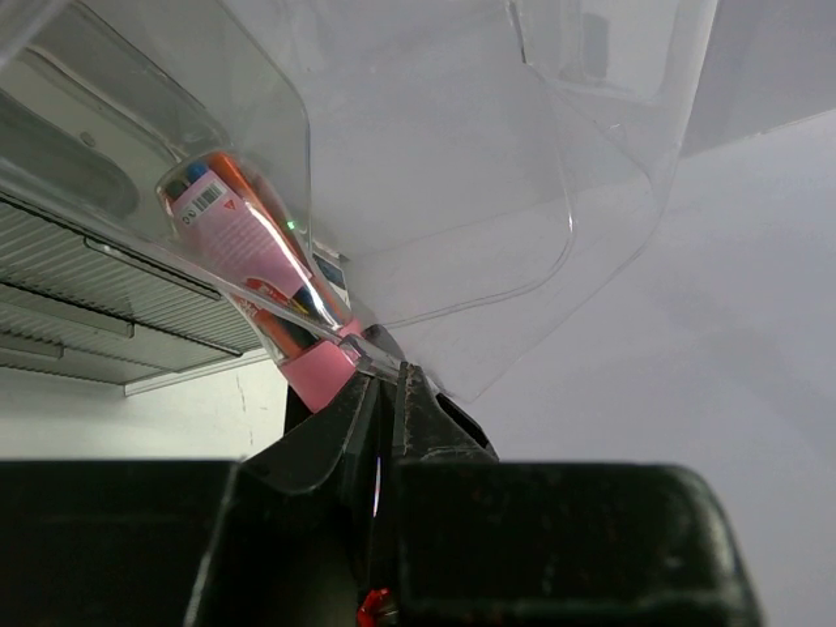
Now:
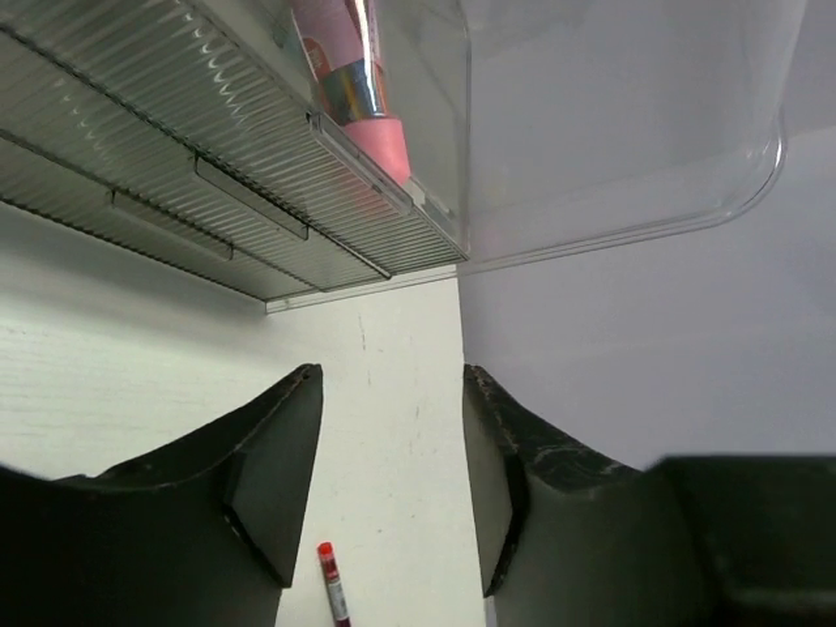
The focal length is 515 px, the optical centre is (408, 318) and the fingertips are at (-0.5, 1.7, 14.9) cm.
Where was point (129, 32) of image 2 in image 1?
out of view
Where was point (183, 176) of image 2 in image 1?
out of view
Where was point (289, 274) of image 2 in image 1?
[134, 362]
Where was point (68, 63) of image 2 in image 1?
out of view
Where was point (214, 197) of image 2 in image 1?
[11, 312]
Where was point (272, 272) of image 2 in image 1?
[115, 362]
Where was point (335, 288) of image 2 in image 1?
[189, 368]
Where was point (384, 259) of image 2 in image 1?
[227, 341]
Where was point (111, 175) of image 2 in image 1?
out of view
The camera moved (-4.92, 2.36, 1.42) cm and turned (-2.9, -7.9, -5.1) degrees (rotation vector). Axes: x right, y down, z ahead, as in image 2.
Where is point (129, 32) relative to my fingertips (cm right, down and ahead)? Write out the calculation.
In image 1: out of view, so can't triangulate
Depth ≈ 14.5 cm
Right of the camera ≈ -8.0 cm
Down from the camera ≈ -8.2 cm
Offset = (right, down, depth) − fingertips = (-8.0, -8.2, 14.5) − (-0.5, 1.7, 14.9) = (-7.5, -9.9, -0.4) cm
Is that point where the fingertips would close? no
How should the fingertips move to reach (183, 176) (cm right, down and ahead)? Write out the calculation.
In image 1: out of view, so can't triangulate
Depth ≈ 20.5 cm
Right of the camera = (x − centre x) × depth ÷ focal length = (183 − 408) × 20.5 ÷ 515 = -9.0 cm
Down from the camera = (y − centre y) × depth ÷ focal length = (176 − 318) × 20.5 ÷ 515 = -5.7 cm
Offset = (right, down, depth) − fingertips = (-9.0, -5.7, 20.5) − (-0.5, 1.7, 14.9) = (-8.5, -7.4, 5.6) cm
Is that point where the fingertips would close? no
